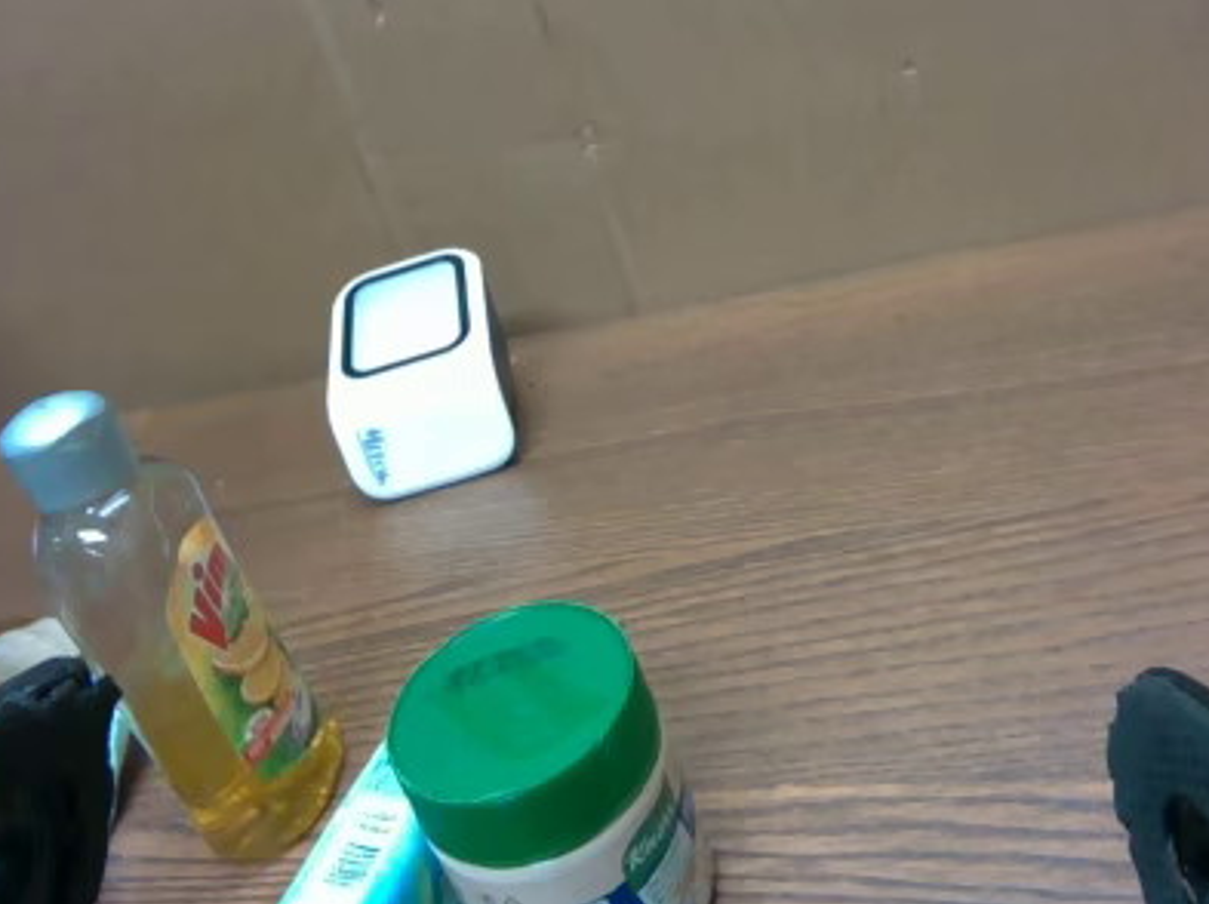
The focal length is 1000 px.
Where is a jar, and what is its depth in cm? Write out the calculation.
Pixel: (527, 739)
Edge pixels: (422, 831), (662, 734)
Size in the image = sqrt((662 - 422)**2 + (831 - 734)**2) = 259 px
Real size ~ 6.1 cm
Depth = focal length * real size / size in the image = 1000 * 6.1 / 259 = 23.6 cm
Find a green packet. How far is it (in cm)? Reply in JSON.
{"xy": [370, 856], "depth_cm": 26.2}
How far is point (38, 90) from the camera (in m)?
0.663
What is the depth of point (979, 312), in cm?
53.5
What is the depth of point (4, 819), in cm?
7.9
